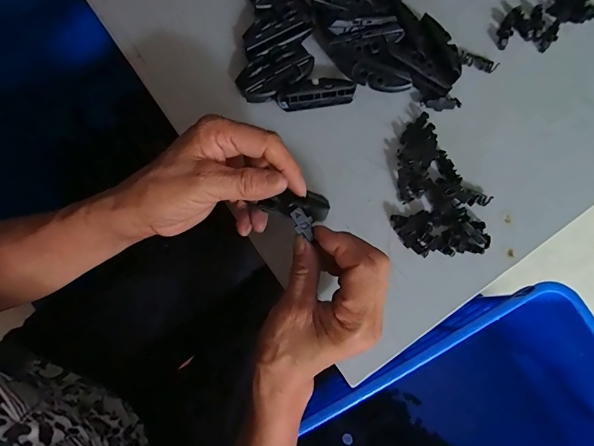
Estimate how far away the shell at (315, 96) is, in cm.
35.1
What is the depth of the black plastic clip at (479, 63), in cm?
35.8
